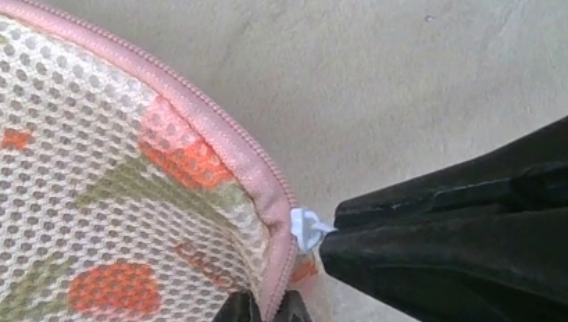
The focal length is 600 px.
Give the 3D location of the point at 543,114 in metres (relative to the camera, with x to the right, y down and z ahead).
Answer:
(0.095, -0.017, 0.216)

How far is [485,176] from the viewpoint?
0.09 m

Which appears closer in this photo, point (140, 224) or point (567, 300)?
point (567, 300)

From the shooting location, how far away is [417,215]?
10.1 cm

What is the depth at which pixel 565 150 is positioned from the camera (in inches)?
3.12

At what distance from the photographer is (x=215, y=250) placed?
137mm

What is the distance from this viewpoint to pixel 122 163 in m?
0.13

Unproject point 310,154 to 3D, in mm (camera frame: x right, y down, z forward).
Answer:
(9, -2, 208)

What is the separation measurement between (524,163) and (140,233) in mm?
87

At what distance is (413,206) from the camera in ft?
0.34

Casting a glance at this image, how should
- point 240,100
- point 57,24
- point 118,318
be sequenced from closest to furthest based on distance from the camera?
point 57,24, point 118,318, point 240,100

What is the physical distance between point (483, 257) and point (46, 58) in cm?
9.0

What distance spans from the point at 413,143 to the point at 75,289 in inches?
4.90

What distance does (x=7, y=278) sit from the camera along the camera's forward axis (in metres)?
0.14

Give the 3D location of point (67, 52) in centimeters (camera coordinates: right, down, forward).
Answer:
(-4.2, -2.1, 11.9)

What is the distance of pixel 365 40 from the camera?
8.19 inches

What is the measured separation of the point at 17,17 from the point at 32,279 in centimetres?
5.8

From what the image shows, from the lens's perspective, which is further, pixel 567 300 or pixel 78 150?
pixel 78 150

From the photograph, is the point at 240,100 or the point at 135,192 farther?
the point at 240,100

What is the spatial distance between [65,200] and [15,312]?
31 mm

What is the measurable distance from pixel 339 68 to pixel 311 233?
0.302 ft

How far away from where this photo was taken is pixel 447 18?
211mm

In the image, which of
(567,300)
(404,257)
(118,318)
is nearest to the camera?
(567,300)
